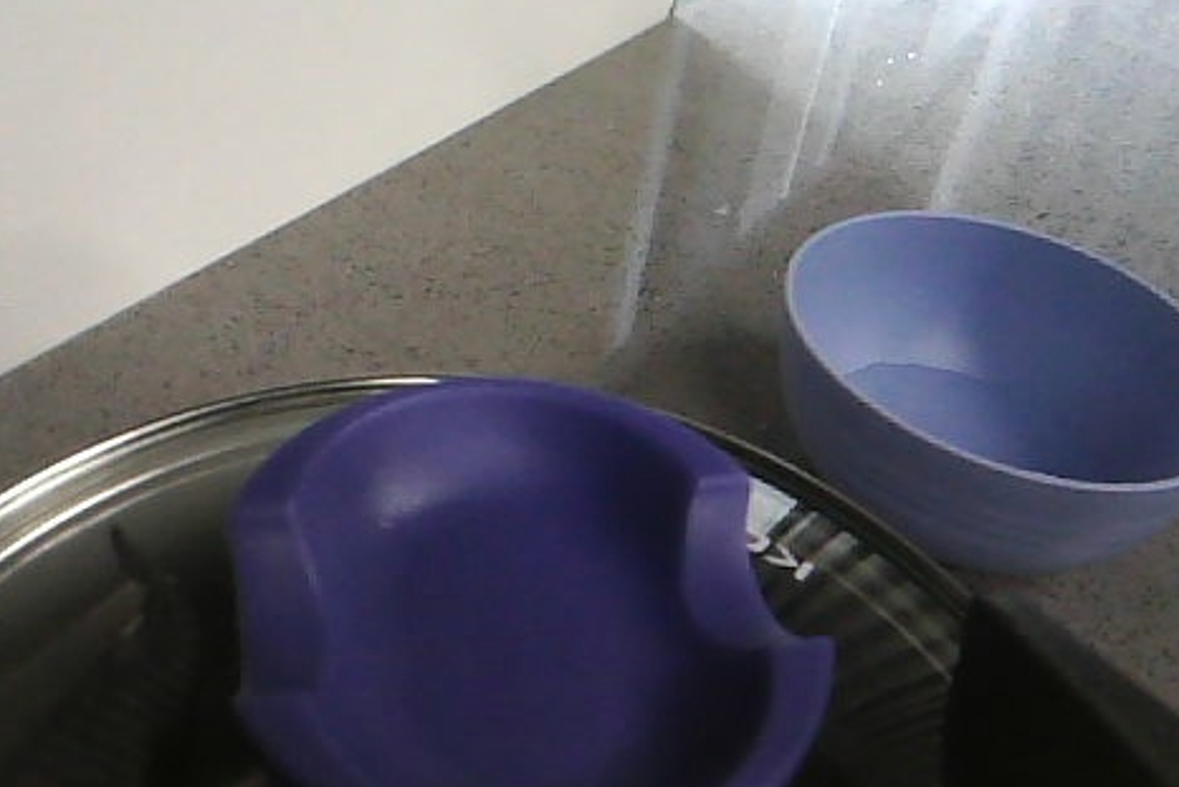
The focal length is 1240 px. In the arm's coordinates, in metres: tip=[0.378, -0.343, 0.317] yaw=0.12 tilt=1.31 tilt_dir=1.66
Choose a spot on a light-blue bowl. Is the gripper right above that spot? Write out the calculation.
Light-blue bowl: at (998, 390)
Spot straight below the gripper: (573, 714)
Error right in the image ≈ 0.185 m
Error up in the image ≈ 0.296 m
Image right, in the arm's axes = (cos(yaw), sin(yaw)) = (cos(0.12), sin(0.12)) = (0.993, 0.120)
Image up, in the arm's axes = (-sin(yaw), cos(yaw)) = (-0.120, 0.993)
Move = error right × image right + error up × image up = 0.185 × (0.993, 0.120) + 0.296 × (-0.120, 0.993) = (0.148, 0.316) m
New position = tip + move = (0.378, -0.343) + (0.148, 0.316) = (0.526, -0.027) m
Distance to move = √(0.148² + 0.316²) = 0.349 m
Lined up (within 0.02 m)? 0.349 ≥ 0.02, so no
